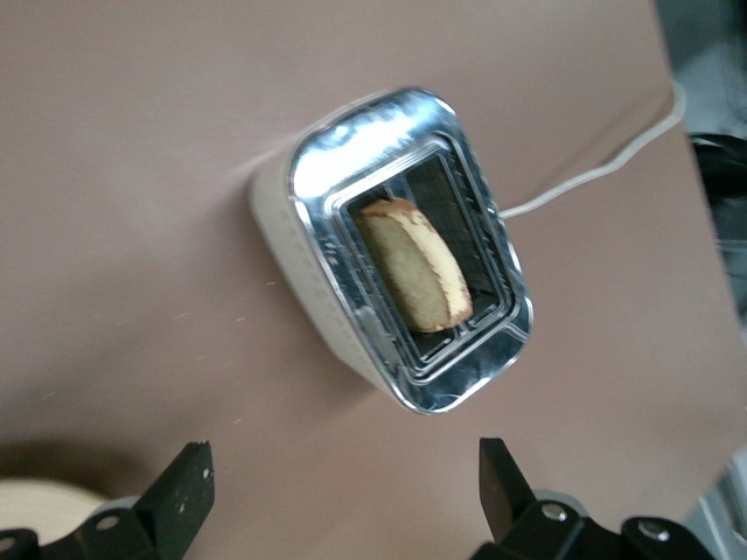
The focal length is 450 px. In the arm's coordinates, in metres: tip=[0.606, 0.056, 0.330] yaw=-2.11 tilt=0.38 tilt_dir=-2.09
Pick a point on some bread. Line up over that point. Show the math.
Bread: pixel (418, 268)
Going straight down, the gripper lands at: (243, 308)
Gap right in the picture ≈ 0.101 m
Gap up in the picture ≈ 0.052 m
Picture right, in the arm's axes = (cos(yaw), sin(yaw)) = (cos(-2.11), sin(-2.11)) = (-0.513, -0.858)
Picture up, in the arm's axes = (-sin(yaw), cos(yaw)) = (0.858, -0.513)
Move = gap right × picture right + gap up × picture up = 0.101 × (-0.513, -0.858) + 0.052 × (0.858, -0.513) = (-0.007, -0.113) m
Goal = tip + move = (0.606, 0.056) + (-0.007, -0.113) = (0.599, -0.057) m
Distance to move = √((-0.007)² + (-0.113)²) = 0.113 m
Lined up before the move (within 0.02 m)? 0.113 ≥ 0.02, so no
